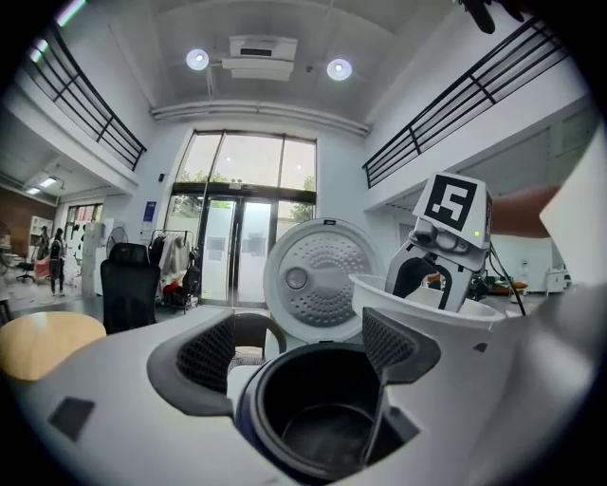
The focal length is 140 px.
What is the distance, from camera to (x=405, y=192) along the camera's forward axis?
103.13 inches

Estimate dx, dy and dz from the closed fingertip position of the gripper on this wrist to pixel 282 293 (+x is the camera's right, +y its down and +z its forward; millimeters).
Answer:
(-60, 78, 223)

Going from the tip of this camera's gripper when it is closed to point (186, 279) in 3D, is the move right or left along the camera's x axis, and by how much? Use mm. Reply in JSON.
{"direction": "left", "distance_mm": 2487}

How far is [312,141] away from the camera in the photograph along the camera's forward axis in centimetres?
433.6

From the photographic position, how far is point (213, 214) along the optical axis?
11.137ft

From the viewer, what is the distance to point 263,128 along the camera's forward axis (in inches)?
152.31

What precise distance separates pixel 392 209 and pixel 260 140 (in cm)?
478.4

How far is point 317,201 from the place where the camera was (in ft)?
12.79

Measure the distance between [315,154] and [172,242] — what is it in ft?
14.98

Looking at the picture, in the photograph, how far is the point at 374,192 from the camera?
349.8 cm

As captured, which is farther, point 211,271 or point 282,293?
point 211,271

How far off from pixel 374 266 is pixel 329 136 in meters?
5.18

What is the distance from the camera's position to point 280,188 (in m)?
3.83

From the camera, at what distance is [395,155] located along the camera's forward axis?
2921mm

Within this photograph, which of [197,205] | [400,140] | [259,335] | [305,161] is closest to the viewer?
[259,335]

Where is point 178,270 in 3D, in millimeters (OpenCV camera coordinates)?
(-2746, 681, 2560)

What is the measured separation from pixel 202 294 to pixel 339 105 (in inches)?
262.13

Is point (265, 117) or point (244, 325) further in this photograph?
point (265, 117)

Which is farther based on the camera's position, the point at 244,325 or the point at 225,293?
the point at 225,293

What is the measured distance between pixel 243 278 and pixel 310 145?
4.53 meters

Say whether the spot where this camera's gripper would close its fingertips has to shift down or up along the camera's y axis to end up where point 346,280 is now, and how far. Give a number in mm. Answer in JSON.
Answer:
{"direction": "down", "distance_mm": 51}

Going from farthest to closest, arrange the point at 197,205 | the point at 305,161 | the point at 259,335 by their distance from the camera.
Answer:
the point at 305,161, the point at 197,205, the point at 259,335

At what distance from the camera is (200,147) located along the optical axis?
3.52m

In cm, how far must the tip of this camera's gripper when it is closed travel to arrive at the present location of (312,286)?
23.9

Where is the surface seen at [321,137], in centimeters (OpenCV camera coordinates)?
(57.9, -329.2, 409.4)

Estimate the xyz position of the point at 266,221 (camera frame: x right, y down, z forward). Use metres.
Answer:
(-0.963, -0.455, 3.683)

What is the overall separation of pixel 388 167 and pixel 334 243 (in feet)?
12.96
